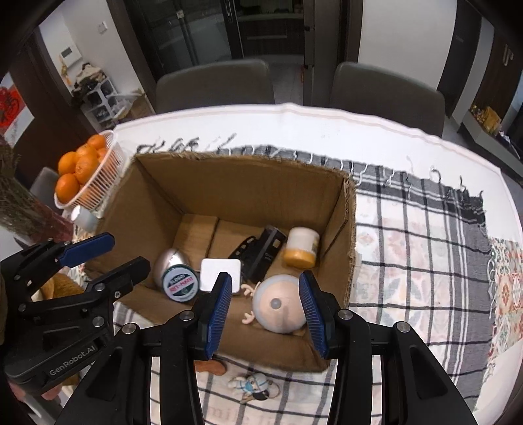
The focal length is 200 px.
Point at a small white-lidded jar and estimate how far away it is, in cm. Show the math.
Location: (300, 253)
Edge pixels: (286, 245), (317, 250)
Size in the image = sqrt((317 - 286)**2 + (250 - 245)**2) = 31 px
Actual size ~ 3.8 cm
Distance from the camera = focal length * actual size / size in the image = 200 * 3.8 / 31 = 24.5 cm
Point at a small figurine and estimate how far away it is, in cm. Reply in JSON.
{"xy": [257, 387], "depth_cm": 18.5}
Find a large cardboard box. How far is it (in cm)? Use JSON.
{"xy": [198, 204], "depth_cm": 27.1}
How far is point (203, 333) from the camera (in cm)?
7.1
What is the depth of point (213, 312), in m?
0.081
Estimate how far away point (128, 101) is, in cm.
109.6
